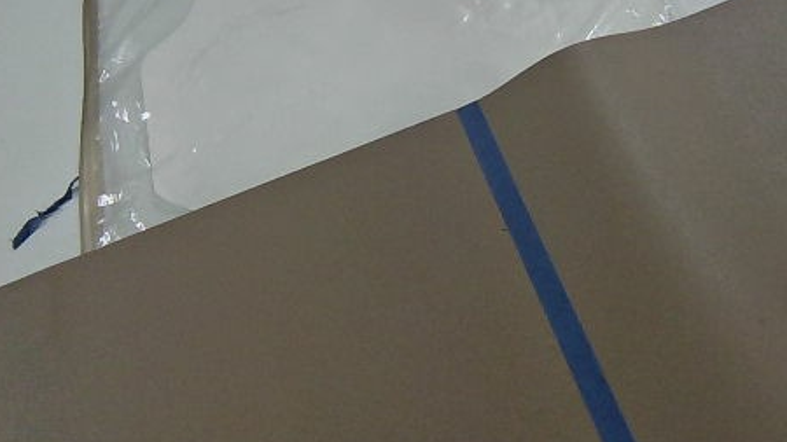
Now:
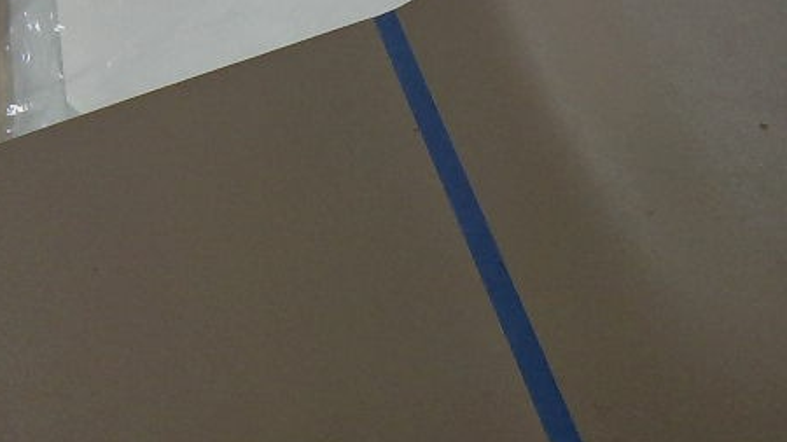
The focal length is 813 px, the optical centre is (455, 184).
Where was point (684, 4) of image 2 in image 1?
[786, 83]
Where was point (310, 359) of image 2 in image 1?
out of view
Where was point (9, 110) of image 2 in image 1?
[99, 201]
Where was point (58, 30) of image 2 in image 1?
[145, 118]
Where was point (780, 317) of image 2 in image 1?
out of view
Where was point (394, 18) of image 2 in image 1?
[477, 110]
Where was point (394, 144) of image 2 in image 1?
[482, 245]
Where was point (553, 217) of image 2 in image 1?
[655, 325]
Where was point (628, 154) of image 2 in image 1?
[734, 253]
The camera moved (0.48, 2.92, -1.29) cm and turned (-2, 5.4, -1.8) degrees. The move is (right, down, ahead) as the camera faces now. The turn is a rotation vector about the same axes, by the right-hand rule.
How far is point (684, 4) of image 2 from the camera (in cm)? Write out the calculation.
In image 1: (786, 83)
Lens distortion: small
With the camera's turn undone = (786, 83) rotated by (2, -5.4, 1.8) degrees = (704, 67)
Parallax in y = 67 − 4 = 63 px
Pixels from centre = 67 − 184 = -117 px
Depth = (focal length × move down − pixels from centre × move ahead) / parallax = (813 × 2.92 − (-117) × (-1.29)) / 63 = (2373.96 − 150.93) / 63 = 2223.03 / 63 = 35.3 cm
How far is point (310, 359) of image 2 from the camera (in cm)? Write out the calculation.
In image 1: out of view, so can't triangulate
Depth ≈ 29.5 cm
